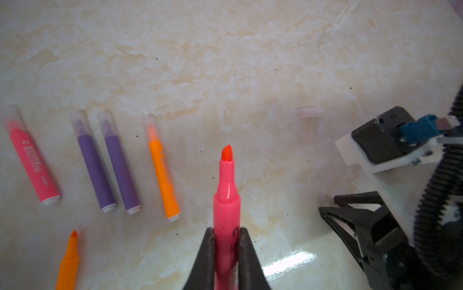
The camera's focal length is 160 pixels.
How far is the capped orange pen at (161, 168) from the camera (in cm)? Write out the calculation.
Real size ≈ 14.1 cm
Edge pixels: (148, 115), (174, 220)
Apparent size = √((174 − 148)² + (220 − 115)²) = 108 px
Distance = focal length × real size / apparent size = 160 × 14.1 / 108 = 20.9 cm
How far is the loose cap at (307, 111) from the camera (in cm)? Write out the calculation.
Real size ≈ 4.4 cm
Edge pixels: (297, 113), (323, 110)
Apparent size = √((323 − 297)² + (113 − 110)²) = 26 px
Distance = focal length × real size / apparent size = 160 × 4.4 / 26 = 27.1 cm
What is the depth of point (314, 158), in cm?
24.6
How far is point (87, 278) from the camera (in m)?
0.181
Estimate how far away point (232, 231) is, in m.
0.083
